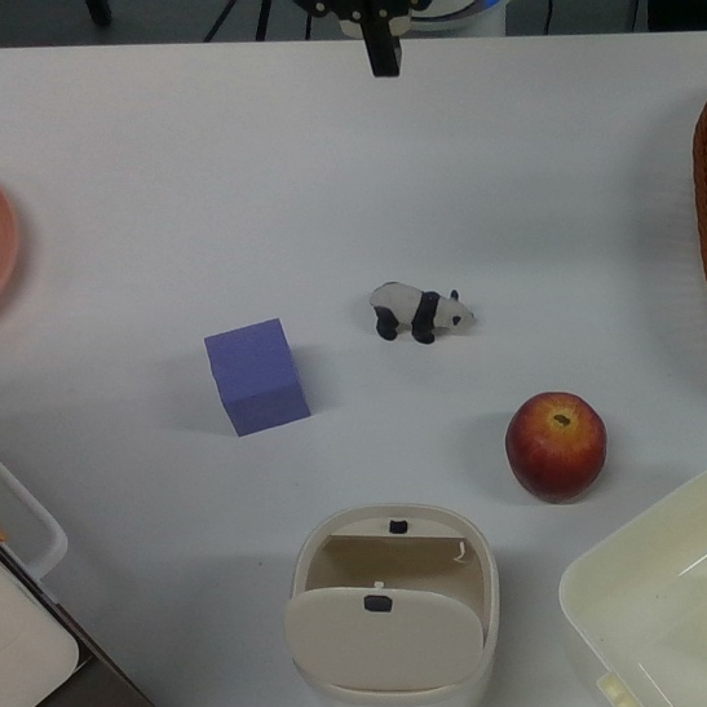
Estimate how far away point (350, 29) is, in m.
0.619
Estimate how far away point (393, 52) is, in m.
0.631
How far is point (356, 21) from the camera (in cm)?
60.9
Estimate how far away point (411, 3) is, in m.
0.596
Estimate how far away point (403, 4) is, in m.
0.599
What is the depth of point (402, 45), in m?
0.638
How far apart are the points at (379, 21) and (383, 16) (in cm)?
0.5
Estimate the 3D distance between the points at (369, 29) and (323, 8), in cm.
2.6
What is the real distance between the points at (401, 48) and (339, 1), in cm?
4.4
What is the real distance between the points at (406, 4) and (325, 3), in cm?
4.3
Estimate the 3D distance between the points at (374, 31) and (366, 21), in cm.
0.7
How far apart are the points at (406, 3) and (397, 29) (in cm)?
2.2
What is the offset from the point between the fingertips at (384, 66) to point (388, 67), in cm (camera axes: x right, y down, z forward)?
0.4, 0.5, -1.3
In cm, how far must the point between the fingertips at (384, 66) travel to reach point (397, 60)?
1.5
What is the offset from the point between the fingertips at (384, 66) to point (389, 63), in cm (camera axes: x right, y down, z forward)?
0.5, 0.4, -1.5
